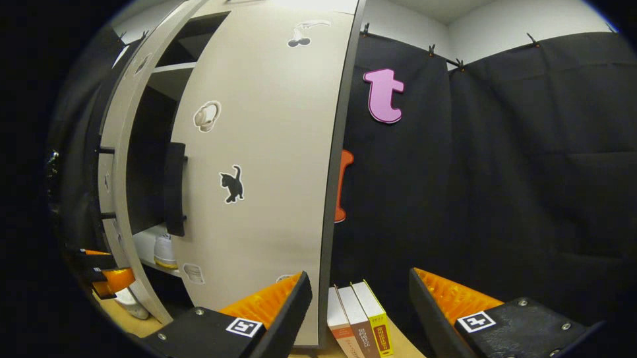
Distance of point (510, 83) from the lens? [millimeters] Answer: 517 mm.
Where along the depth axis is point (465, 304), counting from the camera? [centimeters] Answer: 7.1 cm.
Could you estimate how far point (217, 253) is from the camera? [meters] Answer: 0.279 m.
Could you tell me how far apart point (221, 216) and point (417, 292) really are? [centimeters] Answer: 26.6 cm.
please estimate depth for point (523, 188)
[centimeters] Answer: 48.6 cm.
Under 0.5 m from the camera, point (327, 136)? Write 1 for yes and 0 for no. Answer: 1
